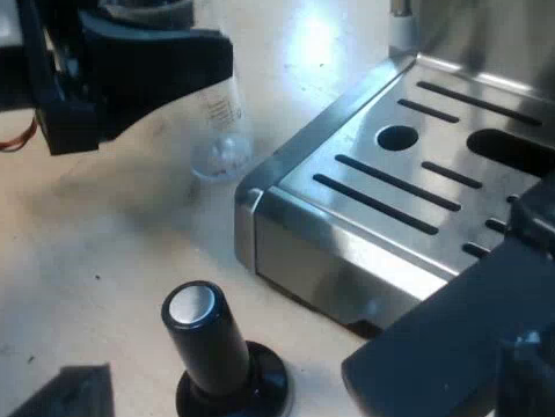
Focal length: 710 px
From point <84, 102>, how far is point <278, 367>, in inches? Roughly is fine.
5
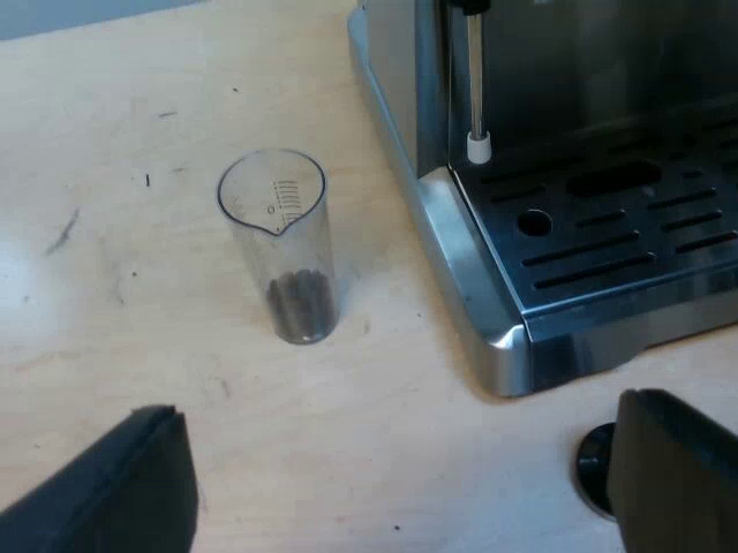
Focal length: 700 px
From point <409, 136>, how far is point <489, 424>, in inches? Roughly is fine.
7
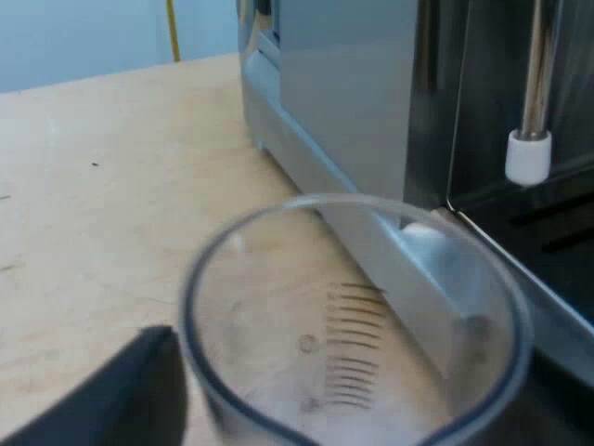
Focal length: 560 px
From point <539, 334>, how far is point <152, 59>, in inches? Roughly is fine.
34
